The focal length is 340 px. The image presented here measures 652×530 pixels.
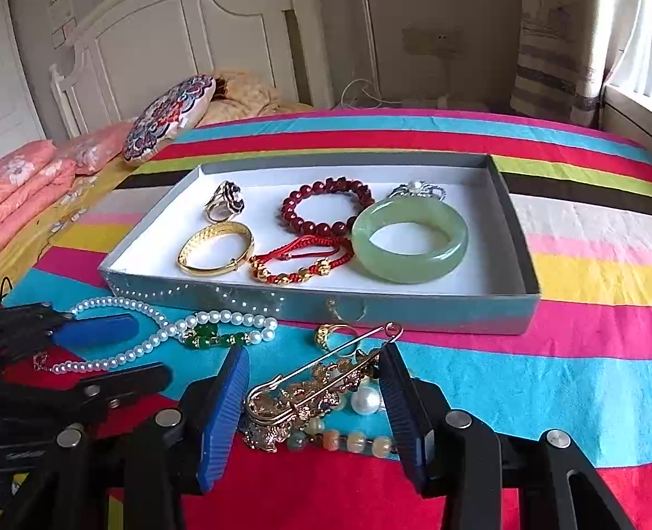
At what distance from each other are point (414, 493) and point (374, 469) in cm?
2.2

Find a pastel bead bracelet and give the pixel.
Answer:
(346, 439)

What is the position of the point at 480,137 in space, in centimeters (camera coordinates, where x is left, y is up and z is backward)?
(-19.7, 16.2, -38.7)

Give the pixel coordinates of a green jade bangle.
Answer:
(410, 241)

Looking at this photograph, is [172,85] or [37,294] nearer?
[37,294]

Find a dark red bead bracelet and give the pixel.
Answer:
[326,204]

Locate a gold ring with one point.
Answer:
[334,336]

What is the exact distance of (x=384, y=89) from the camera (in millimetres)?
1061

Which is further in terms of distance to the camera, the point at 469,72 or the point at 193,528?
the point at 469,72

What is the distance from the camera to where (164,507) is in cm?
4.7

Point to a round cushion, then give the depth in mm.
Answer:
(170, 121), 838 mm

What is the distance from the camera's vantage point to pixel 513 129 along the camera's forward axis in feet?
1.323

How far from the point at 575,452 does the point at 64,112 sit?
2.245 m

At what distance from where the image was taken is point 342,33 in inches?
37.89

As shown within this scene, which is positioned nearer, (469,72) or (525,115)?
(525,115)

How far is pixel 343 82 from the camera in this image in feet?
3.531

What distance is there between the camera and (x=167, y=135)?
33.46 inches

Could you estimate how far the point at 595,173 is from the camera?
0.297 m

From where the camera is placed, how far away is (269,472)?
0.136 m

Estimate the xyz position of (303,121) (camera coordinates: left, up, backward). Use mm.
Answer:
(34, 226, -510)

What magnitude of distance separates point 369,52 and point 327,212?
96.3 centimetres

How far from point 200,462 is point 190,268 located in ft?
0.651

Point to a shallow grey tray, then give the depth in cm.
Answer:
(424, 316), 17.4 cm
